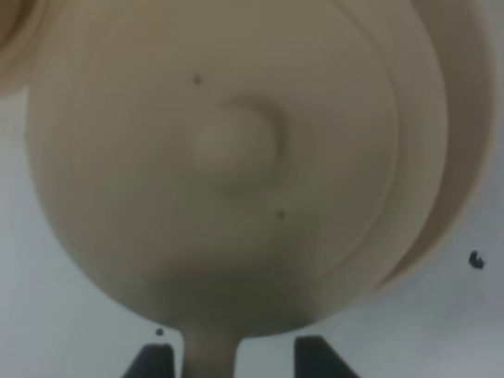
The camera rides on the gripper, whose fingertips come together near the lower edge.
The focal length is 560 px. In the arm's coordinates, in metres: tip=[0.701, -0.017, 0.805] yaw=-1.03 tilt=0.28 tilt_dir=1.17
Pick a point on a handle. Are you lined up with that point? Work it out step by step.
Handle: pixel (210, 351)
Where the gripper would land: (228, 368)
Gap right in the picture ≈ -0.002 m
Gap up in the picture ≈ 0.008 m
Picture right, in the arm's axes = (cos(yaw), sin(yaw)) = (cos(-1.03), sin(-1.03)) = (0.515, -0.857)
Picture up, in the arm's axes = (-sin(yaw), cos(yaw)) = (0.857, 0.515)
Move = gap right · picture right + gap up · picture up = -0.002 · (0.515, -0.857) + 0.008 · (0.857, 0.515) = (0.006, 0.006) m
Goal = tip + move = (0.701, -0.017) + (0.006, 0.006) = (0.707, -0.011) m
Distance to move = √(0.006² + 0.006²) = 0.008 m
Lined up (within 0.02 m)? 0.008 < 0.02, so yes
